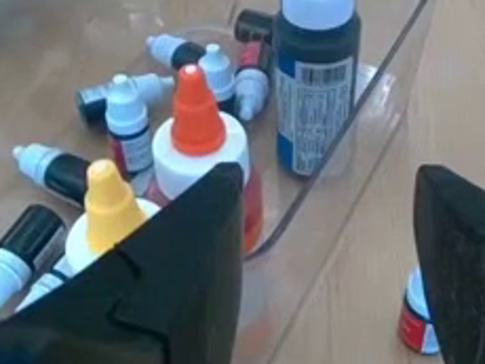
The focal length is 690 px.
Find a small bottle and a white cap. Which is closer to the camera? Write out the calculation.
Small bottle: pixel (201, 142), depth ≈ 18.8 cm
White cap: pixel (127, 110), depth ≈ 30.4 cm
Compare the depths: 18.8 < 30.4
Answer: small bottle
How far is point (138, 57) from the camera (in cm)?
38.2
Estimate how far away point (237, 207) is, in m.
0.089
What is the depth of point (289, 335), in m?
0.251
